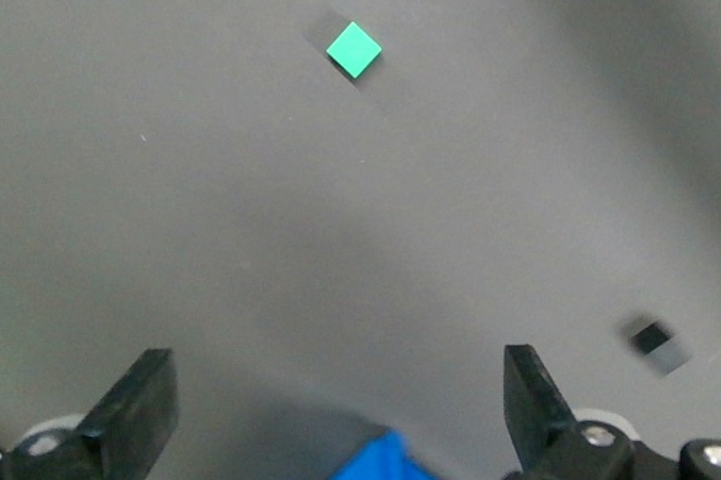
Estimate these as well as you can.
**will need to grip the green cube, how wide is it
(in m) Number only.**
0.038

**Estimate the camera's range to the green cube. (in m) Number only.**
0.519

